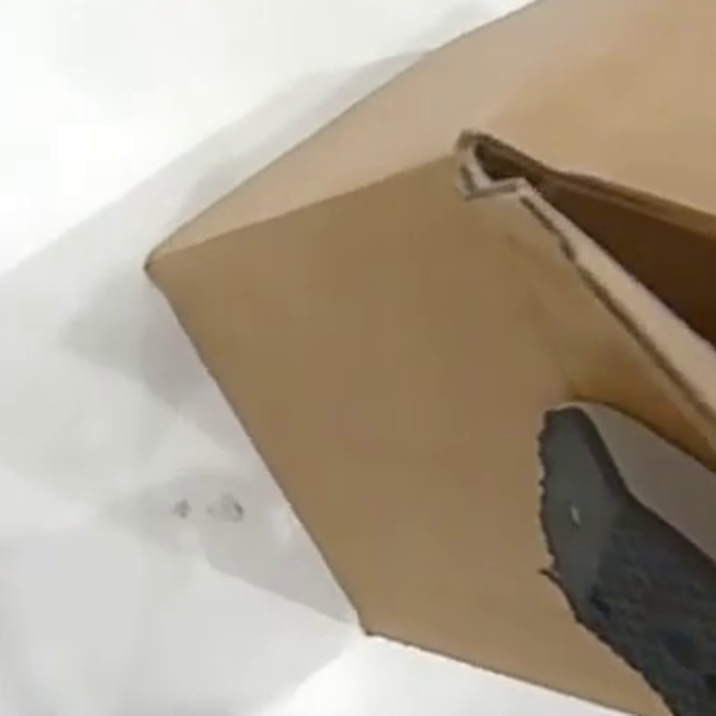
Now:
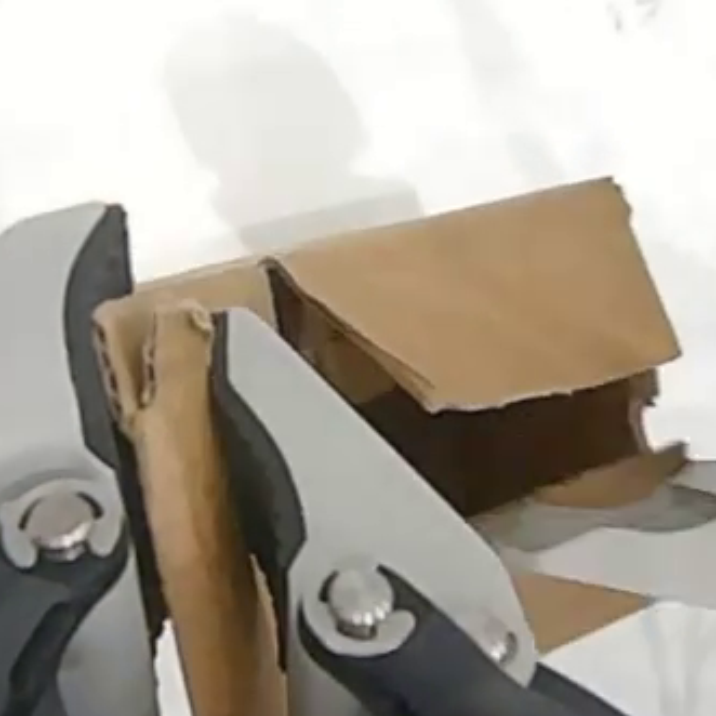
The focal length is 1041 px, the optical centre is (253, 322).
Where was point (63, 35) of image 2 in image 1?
[37, 66]
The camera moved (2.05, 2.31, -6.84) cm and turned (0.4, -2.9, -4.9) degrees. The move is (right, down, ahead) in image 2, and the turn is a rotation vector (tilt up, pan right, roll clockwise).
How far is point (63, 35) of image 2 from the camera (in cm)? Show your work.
In image 1: (37, 66)
Lens distortion: small
Without the rotation = (37, 66) rotated by (-0.4, 2.9, 4.9) degrees = (114, 61)
Disparity in x = 114 - 63 = 51 px
Pixels from centre = 114 - 253 = -139 px
Depth = (focal length * move right - pixels from centre * move ahead) / disparity = (1041 * 2.05 - (-139) * (-6.84)) / 51 = (2134.05 - 950.76) / 51 = 1183.29 / 51 = 23.2 cm
